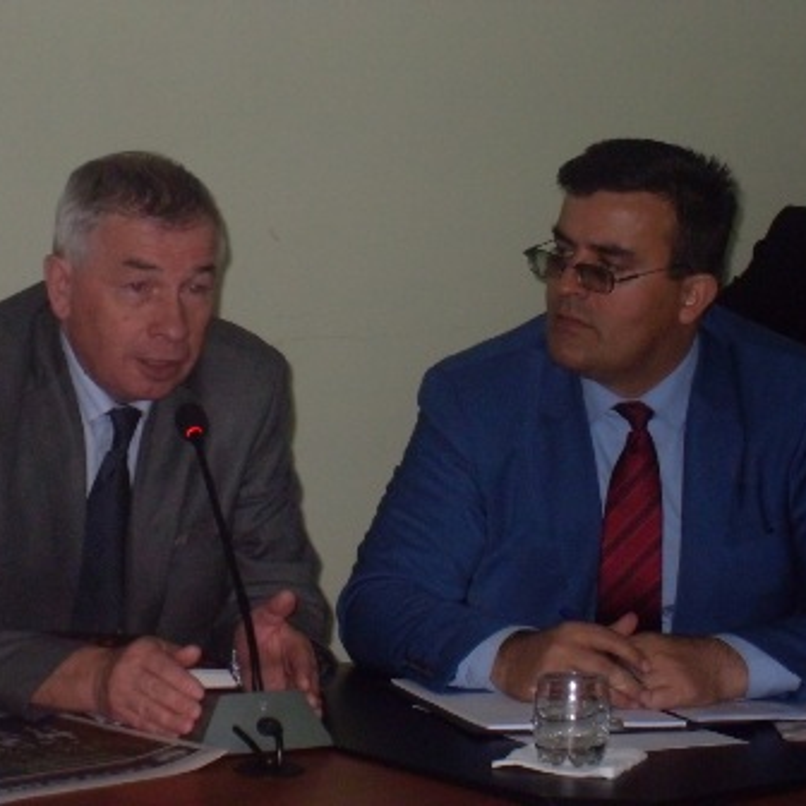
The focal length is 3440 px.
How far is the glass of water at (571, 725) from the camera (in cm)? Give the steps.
Opposite edges: (572, 671), (572, 767)
Real size across the line of sight ~ 8.7 cm
Size in pixels = 767 - 671 = 96 px
Depth = focal length * real size / size in pixels = 3440 * 8.7 / 96 = 311.7 cm
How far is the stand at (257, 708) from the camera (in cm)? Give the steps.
Opposite edges: (180, 404), (311, 748)
Real size across the line of sight ~ 34.4 cm
Size in pixels = sqrt((311 - 180)**2 + (748 - 404)**2) = 368 px
Depth = focal length * real size / size in pixels = 3440 * 34.4 / 368 = 321.6 cm
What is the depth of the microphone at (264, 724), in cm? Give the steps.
Opposite edges: (180, 404), (281, 776)
Real size across the line of sight ~ 36.1 cm
Size in pixels = sqrt((281 - 180)**2 + (776 - 404)**2) = 385 px
Depth = focal length * real size / size in pixels = 3440 * 36.1 / 385 = 322.6 cm
